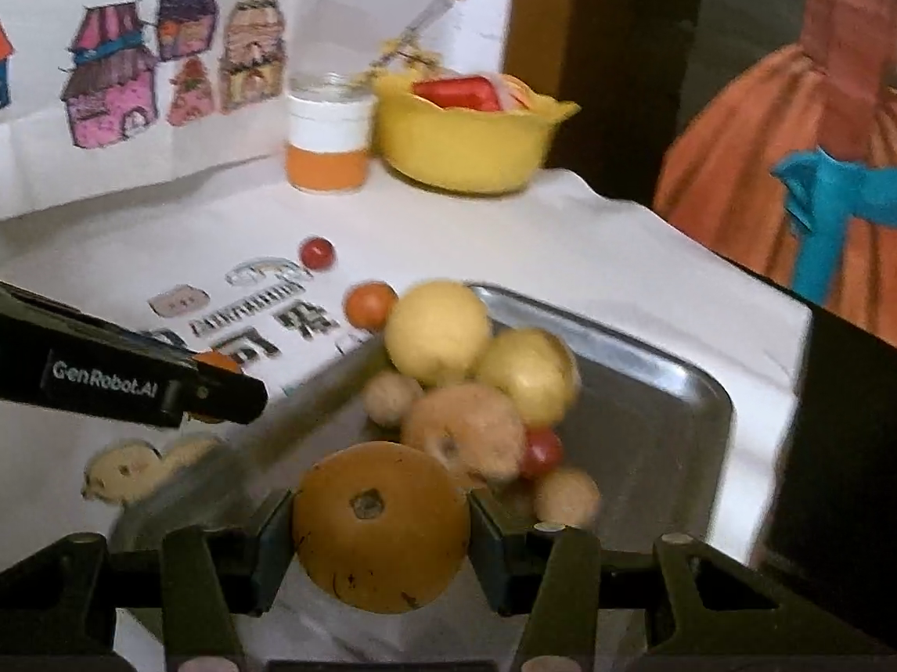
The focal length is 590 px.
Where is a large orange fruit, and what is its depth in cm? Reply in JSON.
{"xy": [382, 527], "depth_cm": 12.1}
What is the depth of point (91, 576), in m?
0.072
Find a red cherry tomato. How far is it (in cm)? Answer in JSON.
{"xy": [541, 454], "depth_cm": 24.9}
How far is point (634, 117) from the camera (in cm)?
74.4
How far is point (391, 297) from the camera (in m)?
0.343
